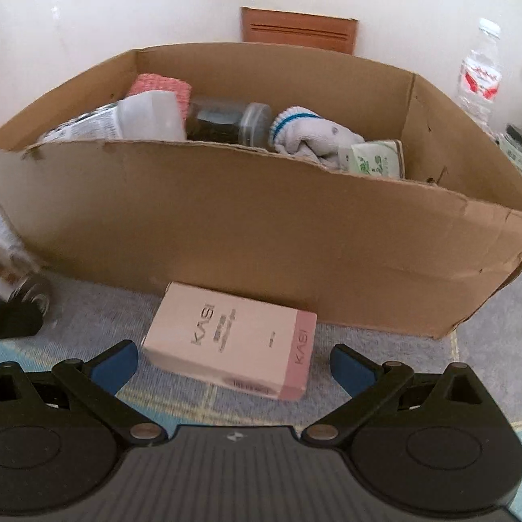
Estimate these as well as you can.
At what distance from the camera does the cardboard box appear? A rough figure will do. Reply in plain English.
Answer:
Estimated at 4 in.
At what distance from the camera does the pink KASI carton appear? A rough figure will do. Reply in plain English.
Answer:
Estimated at 5 in.
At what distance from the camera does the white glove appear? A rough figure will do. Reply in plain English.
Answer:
Estimated at 9 in.
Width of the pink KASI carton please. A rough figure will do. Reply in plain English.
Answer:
That'd be about 2 in.
